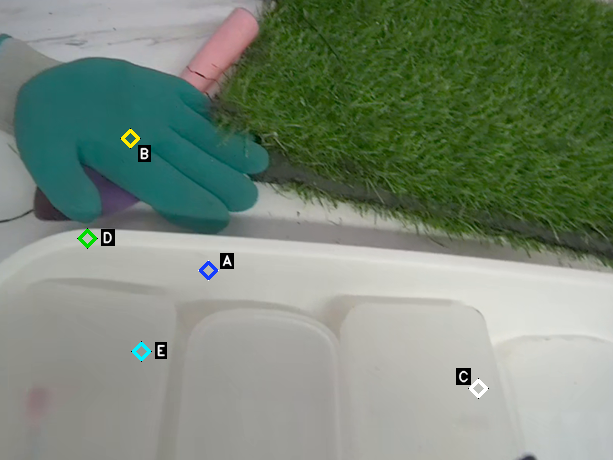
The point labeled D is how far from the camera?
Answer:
23.2 cm
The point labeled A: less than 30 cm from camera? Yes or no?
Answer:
Yes
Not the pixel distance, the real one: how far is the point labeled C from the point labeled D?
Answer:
18.9 cm
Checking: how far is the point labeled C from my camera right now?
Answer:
24.4 cm
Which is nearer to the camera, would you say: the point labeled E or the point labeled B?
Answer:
The point labeled E
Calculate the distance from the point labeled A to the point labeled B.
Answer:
12.3 cm
